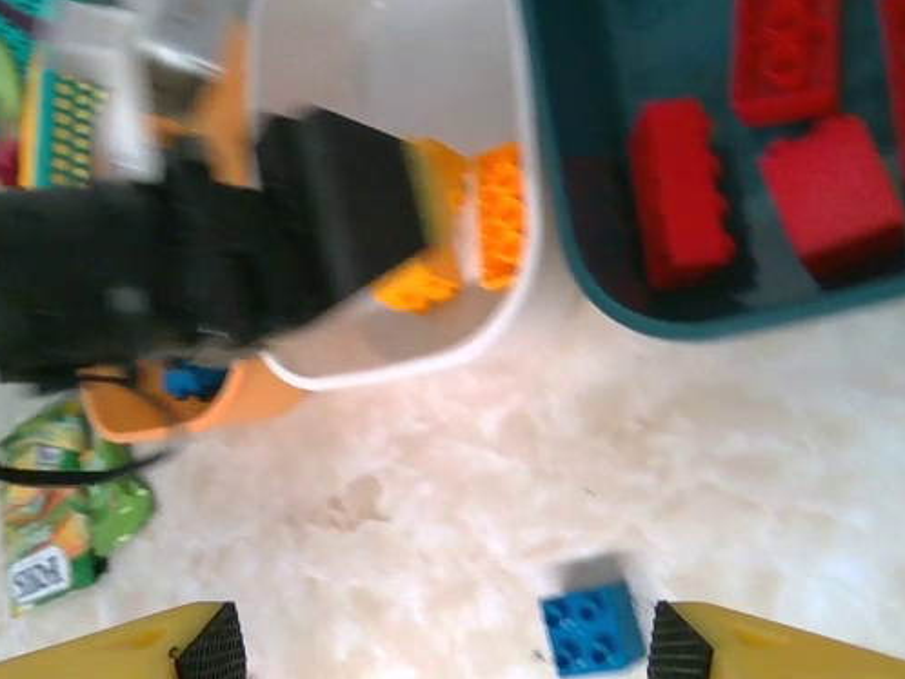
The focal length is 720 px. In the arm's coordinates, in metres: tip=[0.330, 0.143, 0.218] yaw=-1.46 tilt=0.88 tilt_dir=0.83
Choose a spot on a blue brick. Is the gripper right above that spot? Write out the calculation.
Blue brick: at (593, 629)
Going straight down, the gripper lands at: (802, 541)
Offset right in the picture ≈ -0.073 m
Offset up in the picture ≈ -0.035 m
Picture right, in the arm's axes = (cos(yaw), sin(yaw)) = (cos(-1.46), sin(-1.46)) = (0.111, -0.994)
Picture up, in the arm's axes = (-sin(yaw), cos(yaw)) = (0.994, 0.111)
Move = offset right * picture right + offset up * picture up = -0.073 * (0.111, -0.994) + (-0.035) * (0.994, 0.111) = (-0.043, 0.069) m
New position = tip + move = (0.330, 0.143) + (-0.043, 0.069) = (0.287, 0.212) m
Distance to move = sqrt((-0.043)^2 + 0.069^2) = 0.081 m
Lined up (within 0.02 m)? 0.081 >= 0.02, so no
